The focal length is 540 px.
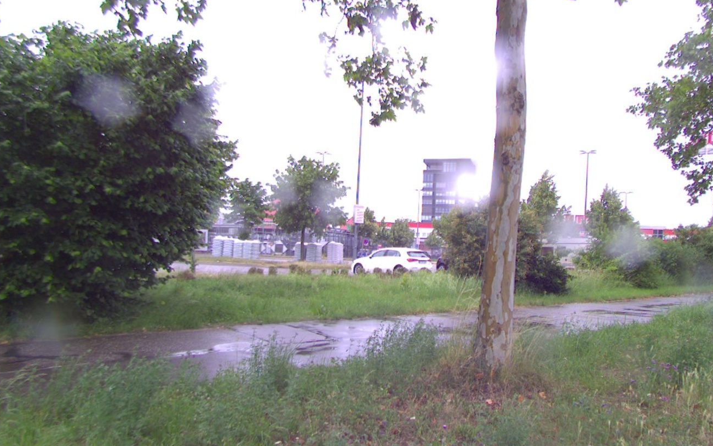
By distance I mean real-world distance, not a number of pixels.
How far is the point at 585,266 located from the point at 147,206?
20.8 meters

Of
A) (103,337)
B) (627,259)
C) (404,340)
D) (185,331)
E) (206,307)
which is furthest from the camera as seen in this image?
(627,259)

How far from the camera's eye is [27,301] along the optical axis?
30.0 feet

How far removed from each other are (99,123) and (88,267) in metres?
2.32

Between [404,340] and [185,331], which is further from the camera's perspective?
[185,331]

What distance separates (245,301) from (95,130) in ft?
17.2

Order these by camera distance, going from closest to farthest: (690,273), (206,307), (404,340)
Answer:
(404,340), (206,307), (690,273)

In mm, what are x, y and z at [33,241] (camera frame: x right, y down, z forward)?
(-4895, 290, 8465)

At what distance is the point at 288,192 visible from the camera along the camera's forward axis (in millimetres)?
36594

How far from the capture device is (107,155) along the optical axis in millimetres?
8623

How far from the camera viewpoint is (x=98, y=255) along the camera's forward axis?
29.9 ft

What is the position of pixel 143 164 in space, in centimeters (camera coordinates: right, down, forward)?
(-337, -88, 888)

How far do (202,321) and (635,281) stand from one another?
19.2 metres

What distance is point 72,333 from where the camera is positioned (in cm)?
821

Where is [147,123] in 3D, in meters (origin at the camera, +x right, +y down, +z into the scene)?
(-3.16, -1.45, 8.52)

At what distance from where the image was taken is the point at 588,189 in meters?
57.2

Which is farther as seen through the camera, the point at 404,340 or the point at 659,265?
the point at 659,265

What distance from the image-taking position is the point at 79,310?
989cm

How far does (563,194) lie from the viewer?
32579mm

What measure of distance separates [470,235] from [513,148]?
12.6 meters

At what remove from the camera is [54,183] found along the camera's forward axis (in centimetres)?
787

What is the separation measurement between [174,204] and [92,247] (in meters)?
1.42

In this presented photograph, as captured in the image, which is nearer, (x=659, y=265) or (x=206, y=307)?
(x=206, y=307)
